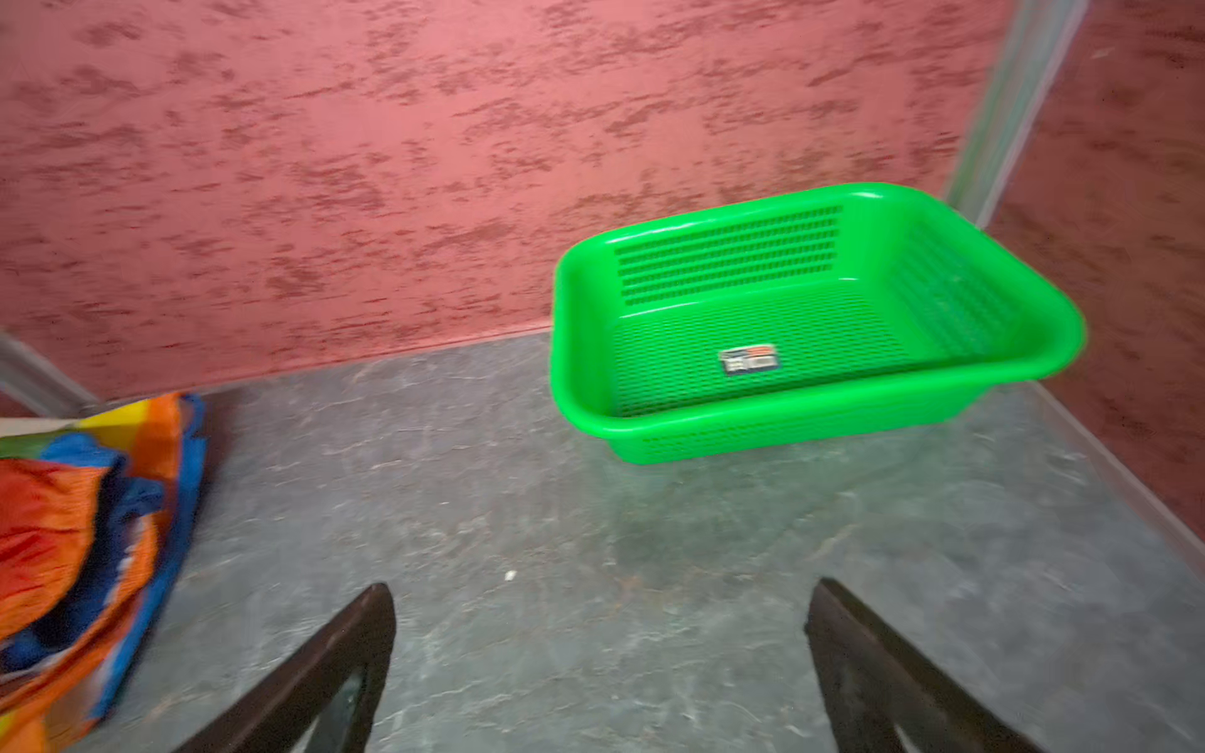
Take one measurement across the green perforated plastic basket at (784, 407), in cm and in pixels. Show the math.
True size ≈ 37.4 cm
Edges: (551, 353), (1045, 281)
Size in pixels = sqrt((1045 - 551)^2 + (353 - 281)^2) = 499 px
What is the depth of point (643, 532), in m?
0.341
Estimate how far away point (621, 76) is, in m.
0.382
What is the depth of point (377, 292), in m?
0.525
